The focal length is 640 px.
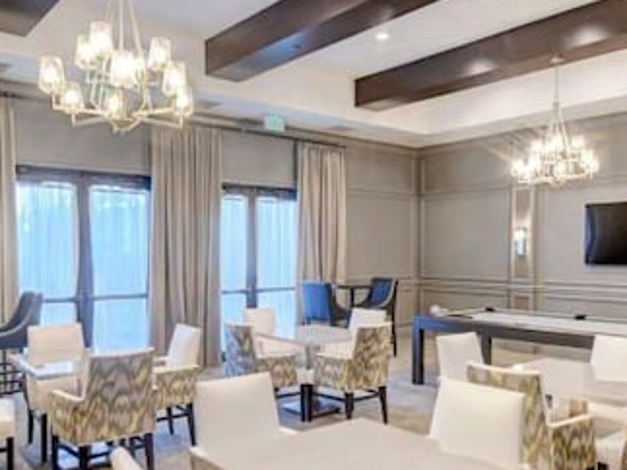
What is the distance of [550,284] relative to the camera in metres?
8.82

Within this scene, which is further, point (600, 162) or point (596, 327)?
point (600, 162)

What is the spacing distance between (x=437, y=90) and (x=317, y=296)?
2.93 meters

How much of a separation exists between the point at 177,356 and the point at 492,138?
20.9ft

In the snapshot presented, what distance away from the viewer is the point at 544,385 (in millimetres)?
3667

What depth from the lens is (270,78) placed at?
730cm

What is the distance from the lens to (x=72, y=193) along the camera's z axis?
698cm

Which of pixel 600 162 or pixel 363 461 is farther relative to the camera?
pixel 600 162

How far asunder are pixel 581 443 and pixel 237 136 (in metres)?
5.96

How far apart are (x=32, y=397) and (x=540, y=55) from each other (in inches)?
208

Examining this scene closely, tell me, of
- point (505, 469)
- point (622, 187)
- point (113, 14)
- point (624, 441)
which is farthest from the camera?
point (622, 187)

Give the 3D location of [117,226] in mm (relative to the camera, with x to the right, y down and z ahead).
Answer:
(-2286, -91, 7316)

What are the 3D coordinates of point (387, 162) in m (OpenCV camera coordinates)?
(1.15, -1.13, 10.25)

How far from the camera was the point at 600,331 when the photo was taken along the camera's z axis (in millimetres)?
5782

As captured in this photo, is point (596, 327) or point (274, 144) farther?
point (274, 144)

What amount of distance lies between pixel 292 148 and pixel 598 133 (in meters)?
3.97

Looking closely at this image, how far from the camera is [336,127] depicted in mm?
8663

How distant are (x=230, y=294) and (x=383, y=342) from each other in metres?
3.39

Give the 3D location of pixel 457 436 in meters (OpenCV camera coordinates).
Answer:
(0.63, 0.89, 2.78)

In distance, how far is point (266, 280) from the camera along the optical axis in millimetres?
8714

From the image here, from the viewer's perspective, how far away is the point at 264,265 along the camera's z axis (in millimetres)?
8704

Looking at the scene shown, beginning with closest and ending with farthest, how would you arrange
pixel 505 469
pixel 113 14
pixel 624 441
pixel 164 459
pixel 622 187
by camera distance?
pixel 505 469 < pixel 624 441 < pixel 164 459 < pixel 113 14 < pixel 622 187

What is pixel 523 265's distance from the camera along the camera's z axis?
29.8 feet
